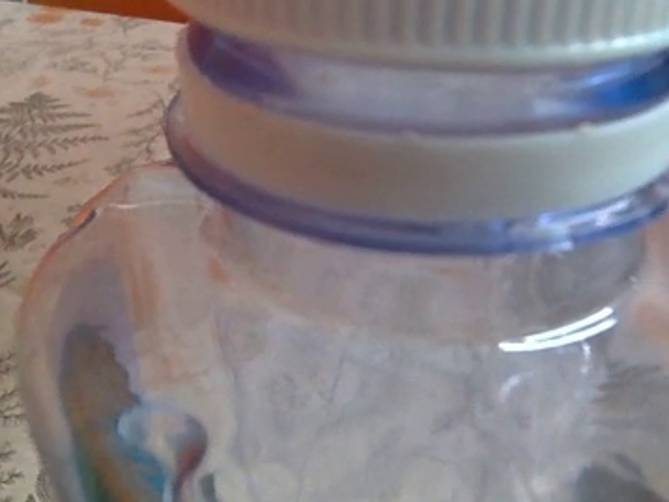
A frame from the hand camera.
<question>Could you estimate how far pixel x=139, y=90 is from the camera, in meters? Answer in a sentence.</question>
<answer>The camera is separated from pixel x=139, y=90 by 0.490 meters.</answer>
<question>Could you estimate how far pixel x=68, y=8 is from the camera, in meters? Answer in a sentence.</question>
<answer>The camera is separated from pixel x=68, y=8 by 0.644 meters.</answer>
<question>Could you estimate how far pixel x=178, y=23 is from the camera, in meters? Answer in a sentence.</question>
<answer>The camera is separated from pixel x=178, y=23 by 0.623 meters.</answer>
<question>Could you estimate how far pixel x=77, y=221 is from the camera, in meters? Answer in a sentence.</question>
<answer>The camera is separated from pixel x=77, y=221 by 0.336 meters.</answer>
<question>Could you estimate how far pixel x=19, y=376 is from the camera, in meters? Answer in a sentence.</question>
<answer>The camera is separated from pixel x=19, y=376 by 0.251 meters.</answer>
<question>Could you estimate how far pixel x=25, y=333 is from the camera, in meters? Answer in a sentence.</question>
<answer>The camera is separated from pixel x=25, y=333 by 0.257 meters.</answer>
